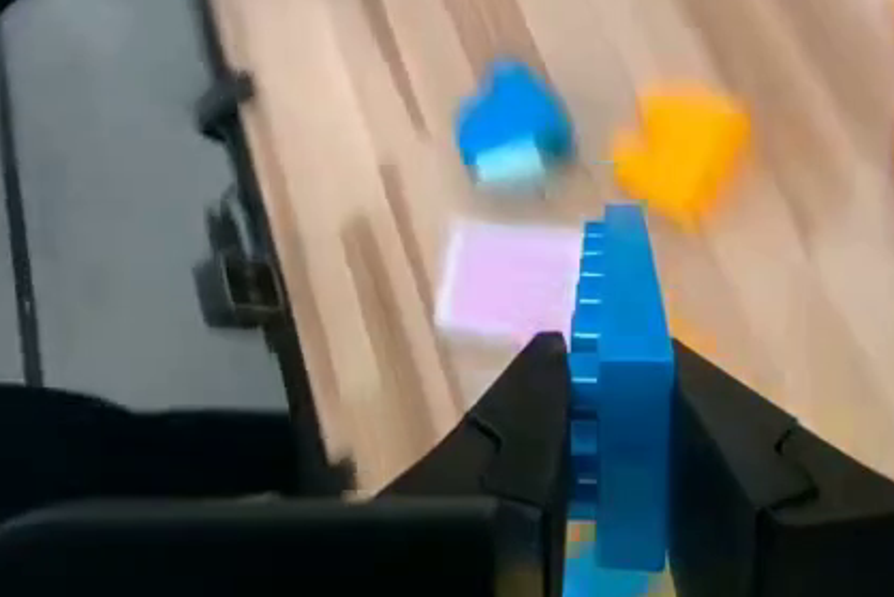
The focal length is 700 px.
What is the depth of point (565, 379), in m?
0.088
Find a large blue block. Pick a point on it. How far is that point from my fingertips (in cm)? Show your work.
Where the fingertips would meet: pixel (614, 362), depth ≈ 10.9 cm
Large blue block: pixel (514, 133), depth ≈ 40.3 cm
Forward = object depth - fingertip depth = 40.3 - 10.9 = 29.4 cm
Right of the fingertips ≈ -2.9 cm
Down from the fingertips ≈ -8.2 cm
Straight-line distance = √(forward² + right² + down²) = √(29.4² + (-2.9)² + (-8.2)²) = 30.7 cm
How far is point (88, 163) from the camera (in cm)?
191.3
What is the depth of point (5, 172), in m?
2.060
